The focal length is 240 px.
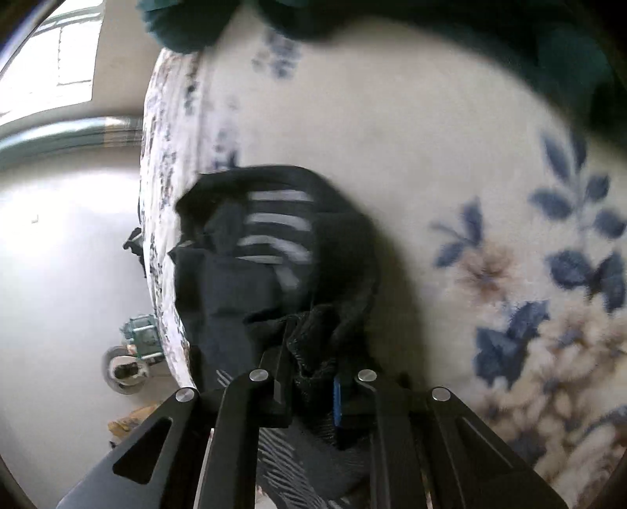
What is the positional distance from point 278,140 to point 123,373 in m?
2.084

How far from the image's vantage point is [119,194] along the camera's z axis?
1.639m

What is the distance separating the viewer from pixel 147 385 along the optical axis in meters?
1.508

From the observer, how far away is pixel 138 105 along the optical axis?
1.190m

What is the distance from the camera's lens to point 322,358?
0.089m

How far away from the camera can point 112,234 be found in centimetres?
163.9

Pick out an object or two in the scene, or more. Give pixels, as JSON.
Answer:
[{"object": "pale floor", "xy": [66, 274]}, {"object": "blanket", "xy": [450, 195]}]

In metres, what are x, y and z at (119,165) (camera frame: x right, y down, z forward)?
(-1.806, -0.929, 1.574)

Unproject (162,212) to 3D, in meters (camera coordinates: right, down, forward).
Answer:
(-0.345, -0.118, 0.469)

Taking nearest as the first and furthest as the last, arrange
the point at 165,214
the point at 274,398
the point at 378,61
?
the point at 274,398, the point at 378,61, the point at 165,214

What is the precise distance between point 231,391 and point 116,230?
241.4cm

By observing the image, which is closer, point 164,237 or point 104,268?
point 164,237

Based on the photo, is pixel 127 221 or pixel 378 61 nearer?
pixel 378 61

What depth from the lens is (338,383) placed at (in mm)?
73

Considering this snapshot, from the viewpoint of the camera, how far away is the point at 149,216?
2.025 ft

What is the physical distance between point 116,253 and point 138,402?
134.7 centimetres

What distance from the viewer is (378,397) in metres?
0.063

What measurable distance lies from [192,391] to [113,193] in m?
2.458
